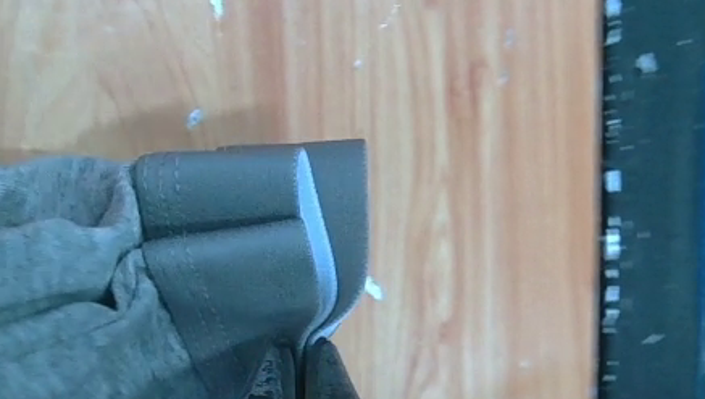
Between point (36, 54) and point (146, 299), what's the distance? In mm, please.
52mm
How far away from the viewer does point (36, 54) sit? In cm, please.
13.4cm
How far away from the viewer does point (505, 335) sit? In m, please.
0.225m
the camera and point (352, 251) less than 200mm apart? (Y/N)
Y
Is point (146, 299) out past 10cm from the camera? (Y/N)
Y
